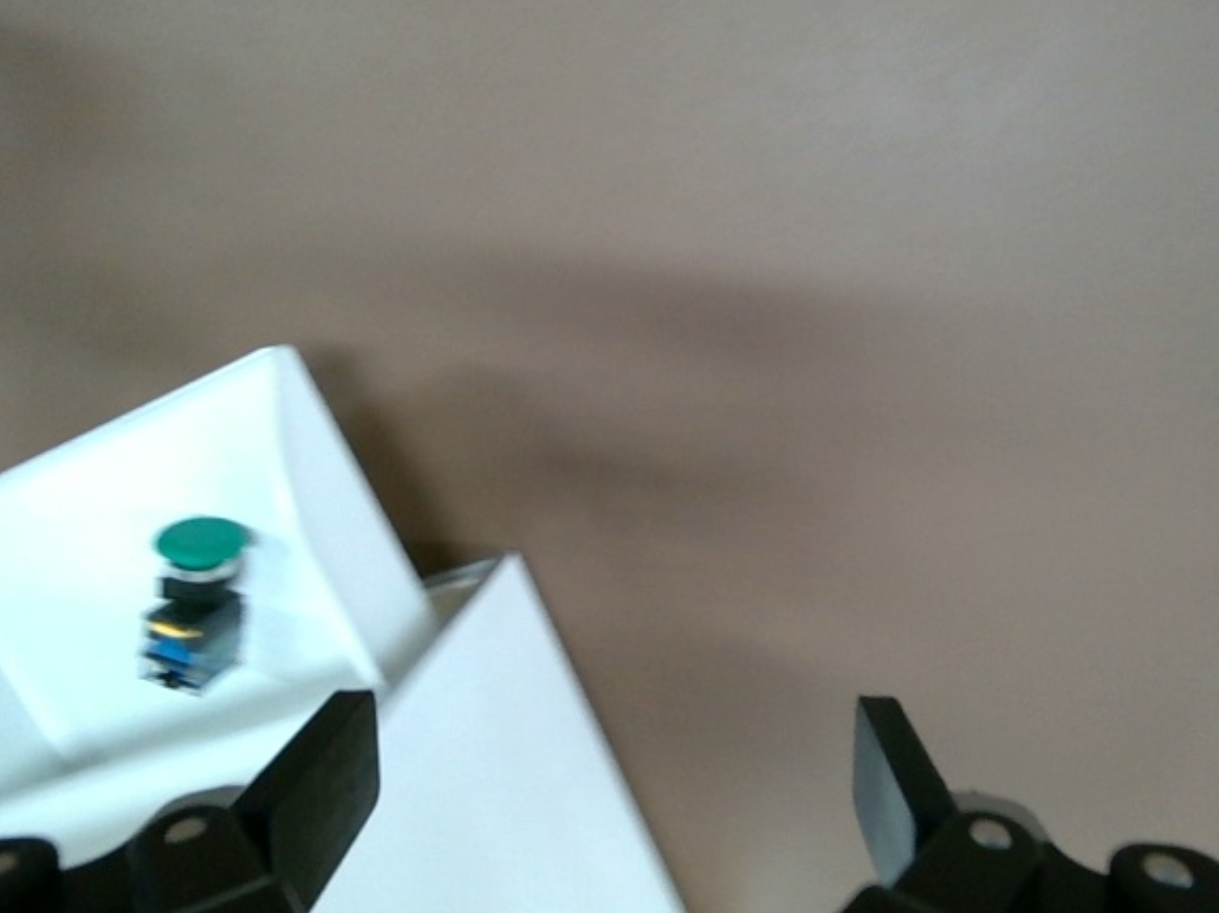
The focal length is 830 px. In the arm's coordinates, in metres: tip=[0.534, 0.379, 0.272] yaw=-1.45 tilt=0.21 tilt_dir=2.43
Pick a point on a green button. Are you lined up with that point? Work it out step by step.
Green button: pixel (194, 544)
Spot straight below the gripper: (735, 398)
Offset right in the picture ~ -0.245 m
Offset up in the picture ~ -0.052 m
Picture right, in the arm's axes = (cos(yaw), sin(yaw)) = (cos(-1.45), sin(-1.45)) = (0.121, -0.993)
Picture up, in the arm's axes = (-sin(yaw), cos(yaw)) = (0.993, 0.121)
Move = offset right * picture right + offset up * picture up = -0.245 * (0.121, -0.993) + (-0.052) * (0.993, 0.121) = (-0.081, 0.237) m
Target = tip + move = (0.534, 0.379) + (-0.081, 0.237) = (0.453, 0.616) m
Distance to move = sqrt((-0.081)**2 + 0.237**2) = 0.250 m
Lined up (within 0.02 m)? 0.250 >= 0.02, so no
